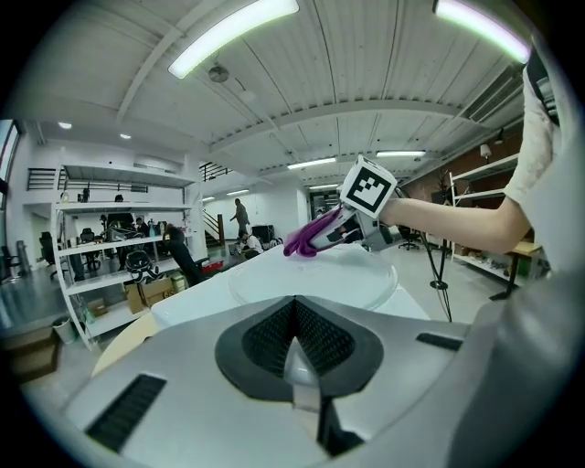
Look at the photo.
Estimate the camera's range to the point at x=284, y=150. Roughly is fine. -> 326cm
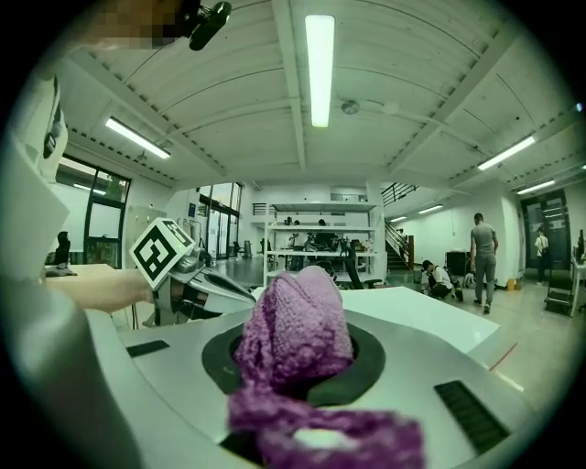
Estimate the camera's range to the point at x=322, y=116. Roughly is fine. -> 125cm
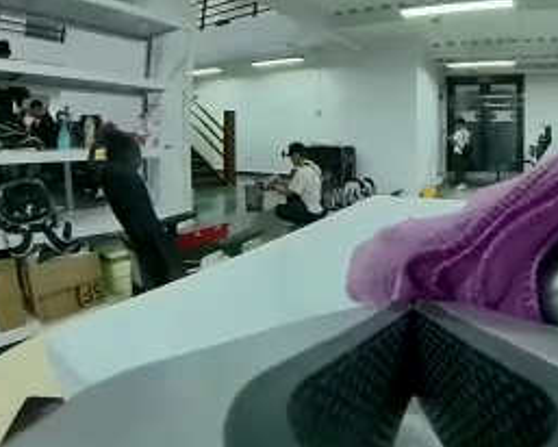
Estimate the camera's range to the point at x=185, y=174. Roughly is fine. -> 256cm
